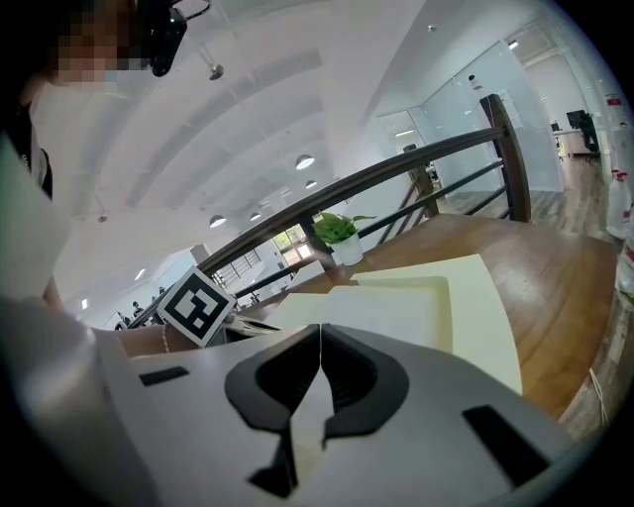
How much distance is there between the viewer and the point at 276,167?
4.370 meters

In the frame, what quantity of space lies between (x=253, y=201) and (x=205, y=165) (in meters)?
2.009

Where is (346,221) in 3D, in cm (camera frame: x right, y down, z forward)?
(8.2, -10.3, 47.2)

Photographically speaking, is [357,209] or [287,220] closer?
[287,220]

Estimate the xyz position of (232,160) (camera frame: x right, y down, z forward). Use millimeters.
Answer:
(-2448, -2566, 3417)

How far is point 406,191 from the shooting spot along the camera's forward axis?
2045 mm

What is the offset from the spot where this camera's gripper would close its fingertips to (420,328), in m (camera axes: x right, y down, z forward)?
(0.152, 0.056, 0.075)

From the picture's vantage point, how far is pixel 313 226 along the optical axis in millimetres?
516

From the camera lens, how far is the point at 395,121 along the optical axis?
2.664 m

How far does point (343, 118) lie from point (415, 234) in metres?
3.740

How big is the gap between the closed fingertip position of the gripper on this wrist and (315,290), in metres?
0.378

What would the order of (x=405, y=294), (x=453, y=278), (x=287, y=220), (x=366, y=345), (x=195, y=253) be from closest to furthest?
(x=366, y=345)
(x=453, y=278)
(x=405, y=294)
(x=287, y=220)
(x=195, y=253)

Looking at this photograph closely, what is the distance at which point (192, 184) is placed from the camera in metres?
3.285

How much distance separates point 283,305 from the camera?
0.476m

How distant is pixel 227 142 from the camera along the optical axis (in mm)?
2749

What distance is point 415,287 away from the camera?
0.231 metres

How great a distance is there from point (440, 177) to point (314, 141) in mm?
3764

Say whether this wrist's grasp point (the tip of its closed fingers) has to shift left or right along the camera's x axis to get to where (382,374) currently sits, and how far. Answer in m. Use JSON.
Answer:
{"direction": "right", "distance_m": 0.032}

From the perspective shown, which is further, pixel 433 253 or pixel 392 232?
pixel 392 232

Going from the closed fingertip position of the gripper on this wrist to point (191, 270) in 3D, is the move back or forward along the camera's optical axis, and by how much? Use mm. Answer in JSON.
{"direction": "forward", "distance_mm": 28}

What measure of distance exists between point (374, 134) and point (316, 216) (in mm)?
3359

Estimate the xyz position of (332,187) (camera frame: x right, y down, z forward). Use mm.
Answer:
(44, -251, 544)

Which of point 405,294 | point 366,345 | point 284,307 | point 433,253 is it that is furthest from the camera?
point 284,307

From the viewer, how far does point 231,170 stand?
12.280 ft

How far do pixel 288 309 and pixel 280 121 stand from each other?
435.3 cm

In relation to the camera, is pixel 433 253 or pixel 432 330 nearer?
pixel 432 330

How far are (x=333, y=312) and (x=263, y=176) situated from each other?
5.259m
